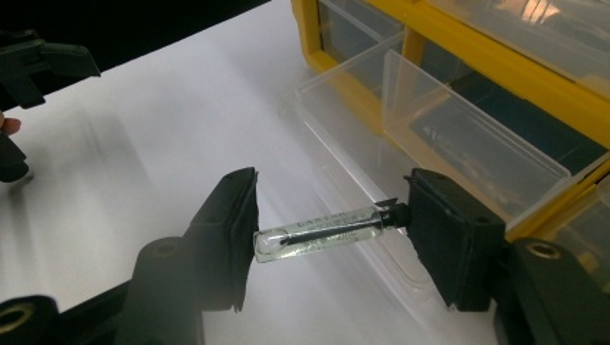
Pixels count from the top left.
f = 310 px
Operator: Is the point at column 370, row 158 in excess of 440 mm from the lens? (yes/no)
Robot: No.
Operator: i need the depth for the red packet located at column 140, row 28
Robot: I can't find the red packet in this picture.
